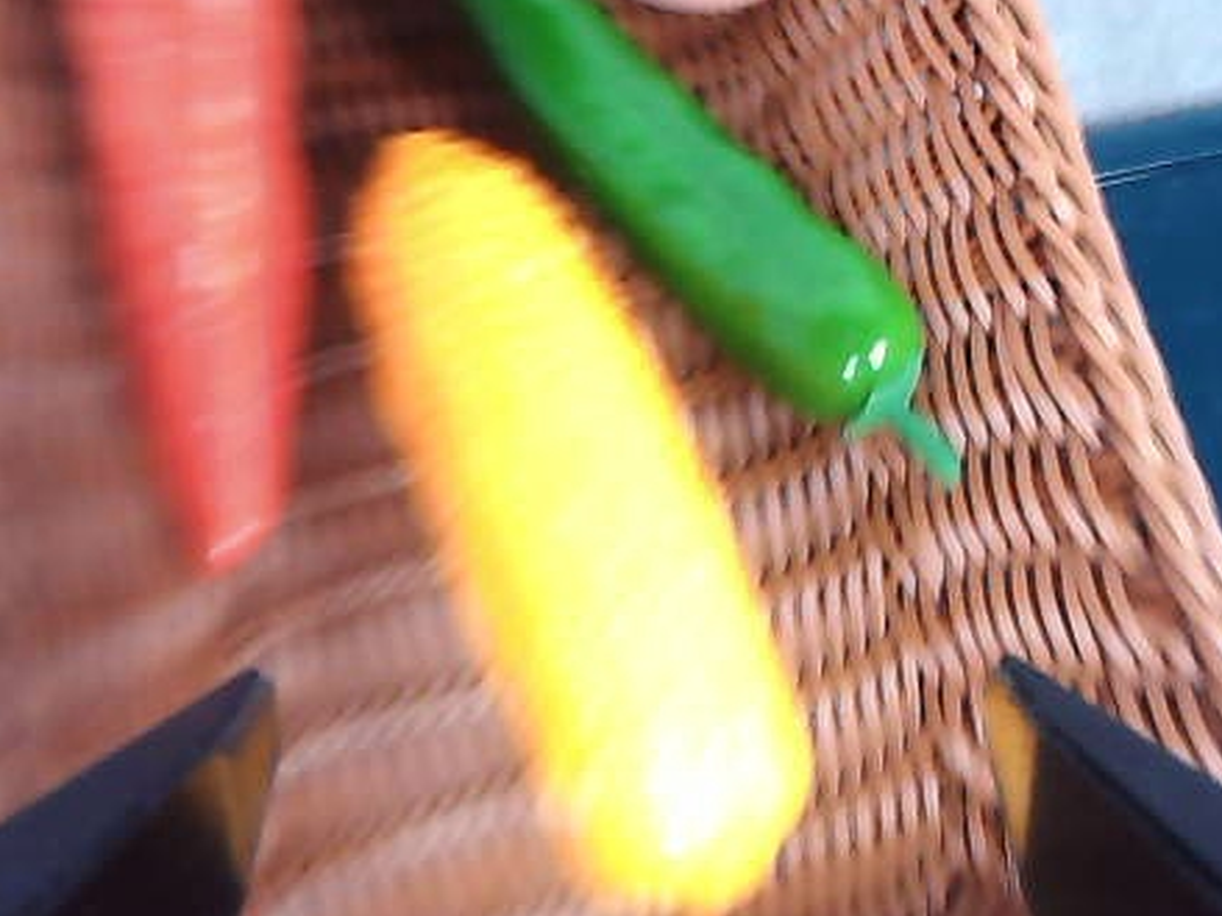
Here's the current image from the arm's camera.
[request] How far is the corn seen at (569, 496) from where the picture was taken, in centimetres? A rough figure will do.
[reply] About 20 cm.
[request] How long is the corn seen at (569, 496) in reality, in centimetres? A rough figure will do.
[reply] About 14 cm.
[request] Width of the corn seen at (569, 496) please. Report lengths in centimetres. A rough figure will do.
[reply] About 5 cm.
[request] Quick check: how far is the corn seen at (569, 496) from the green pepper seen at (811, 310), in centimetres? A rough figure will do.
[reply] About 6 cm.
